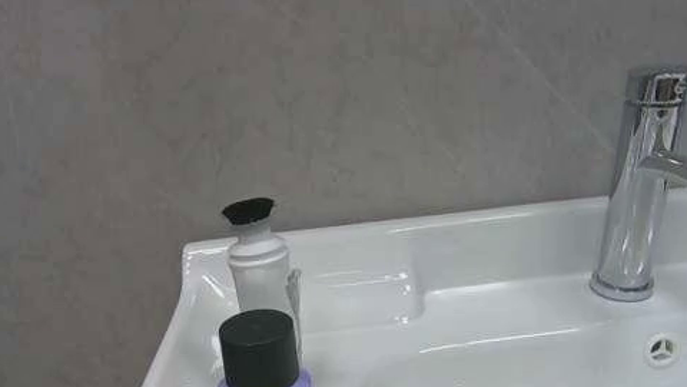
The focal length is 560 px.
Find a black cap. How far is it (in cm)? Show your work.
Pixel: (256, 337)
Endpoints: (223, 357), (296, 347)
Size in the image = sqrt((296 - 223)**2 + (357 - 347)**2) = 74 px
Real size ~ 3.2 cm
Distance from the camera = focal length * real size / size in the image = 560 * 3.2 / 74 = 24.2 cm
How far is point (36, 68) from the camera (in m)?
0.503
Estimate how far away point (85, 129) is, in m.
0.523
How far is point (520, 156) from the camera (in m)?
0.531
